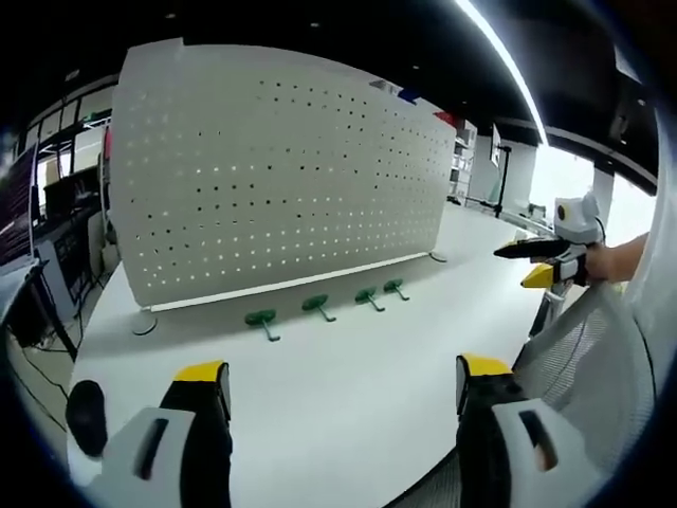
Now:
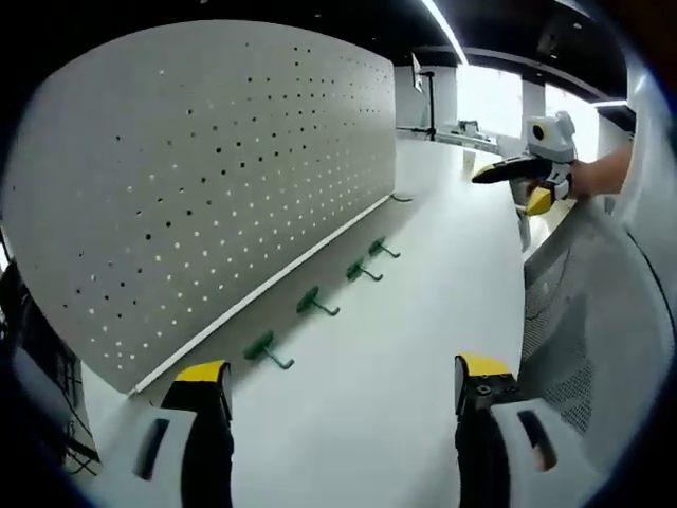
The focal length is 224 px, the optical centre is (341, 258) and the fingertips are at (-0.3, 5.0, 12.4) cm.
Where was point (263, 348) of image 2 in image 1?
[262, 320]
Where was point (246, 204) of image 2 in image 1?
[295, 214]
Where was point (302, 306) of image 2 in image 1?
[307, 305]
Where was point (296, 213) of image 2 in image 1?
[333, 236]
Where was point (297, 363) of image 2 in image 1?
[283, 341]
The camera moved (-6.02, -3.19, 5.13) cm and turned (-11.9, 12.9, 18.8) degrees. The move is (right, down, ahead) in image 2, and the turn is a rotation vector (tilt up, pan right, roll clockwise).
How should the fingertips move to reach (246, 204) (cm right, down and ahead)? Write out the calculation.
Match in image 1: (295, 214)
Lens distortion: too large to triangulate
Estimated depth ≈ 25.0 cm
Right of the camera ≈ -11.5 cm
Down from the camera ≈ -6.6 cm
Offset = (right, down, depth) − fingertips = (-11.5, -6.6, 25.0) − (-0.3, 5.0, 12.4) = (-11.2, -11.6, 12.6) cm
Between the fingers? no
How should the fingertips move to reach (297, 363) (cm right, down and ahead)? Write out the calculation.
Match in image 1: (283, 341)
Lens distortion: small
Corrected for the turn = (283, 341) rotated by (11.9, -12.9, -18.8) degrees = (255, 318)
Shift in y = 318 − 363 = -45 px
Pixels from centre = 318 − 258 = 60 px
Depth = (focal length × move down − pixels from centre × move ahead) / shift = (224 × (-3.19) − 60 × 5.13) / (-45) = (-714.56 − 307.8) / (-45) = -1022.36 / (-45) = 22.7 cm
Right of the camera ≈ -4.8 cm
Down from the camera ≈ 11.6 cm
Offset = (right, down, depth) − fingertips = (-4.8, 11.6, 22.7) − (-0.3, 5.0, 12.4) = (-4.5, 6.6, 10.3) cm
Between the fingers? no
